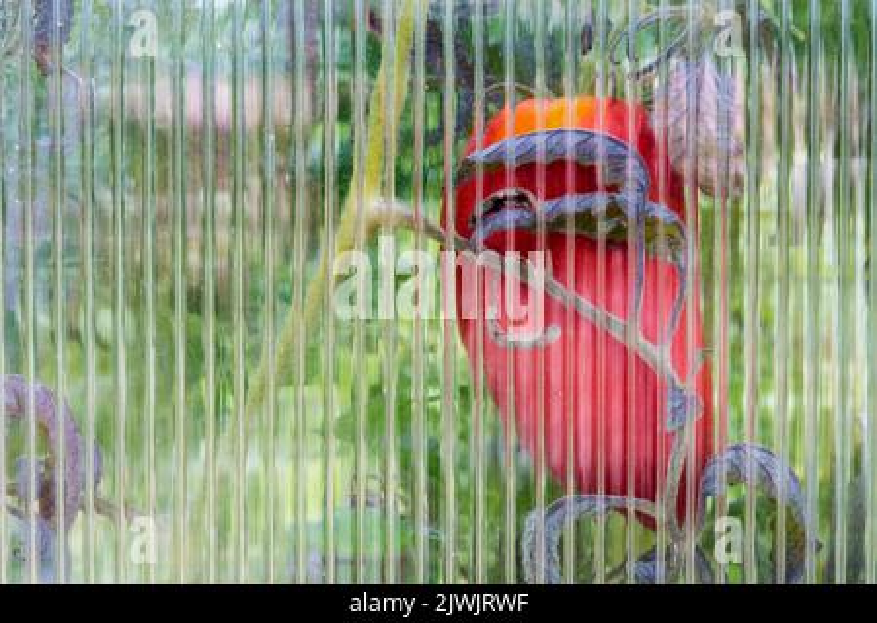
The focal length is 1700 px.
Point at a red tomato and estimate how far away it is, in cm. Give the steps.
Pixel: (583, 355)
Endpoints: (544, 102), (649, 522)
Apparent size = √((649 − 544)² + (522 − 102)²) = 433 px
True size ≈ 10.0 cm
Depth = focal length × true size ÷ apparent size = 1700 × 10.0 ÷ 433 = 39.3 cm
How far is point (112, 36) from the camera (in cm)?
39.3
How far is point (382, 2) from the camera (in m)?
0.391
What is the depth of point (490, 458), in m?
0.393
